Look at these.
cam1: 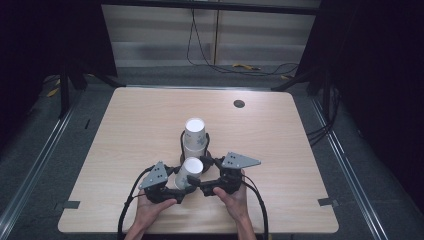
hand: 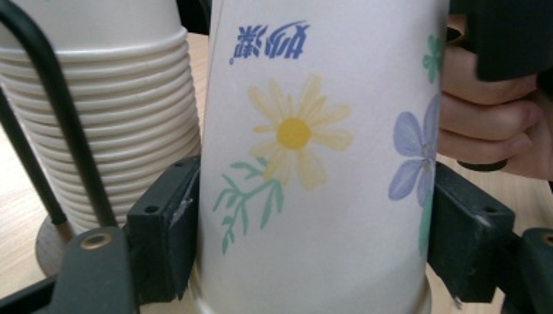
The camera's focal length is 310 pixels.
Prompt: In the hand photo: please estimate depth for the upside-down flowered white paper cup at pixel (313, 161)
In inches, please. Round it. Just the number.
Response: 2

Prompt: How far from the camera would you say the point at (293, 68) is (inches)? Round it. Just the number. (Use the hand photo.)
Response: 2

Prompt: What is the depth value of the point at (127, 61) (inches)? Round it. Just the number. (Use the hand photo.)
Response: 4

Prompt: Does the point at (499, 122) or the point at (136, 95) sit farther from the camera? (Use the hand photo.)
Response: point at (499, 122)

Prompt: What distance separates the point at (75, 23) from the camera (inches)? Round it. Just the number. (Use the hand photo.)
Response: 4

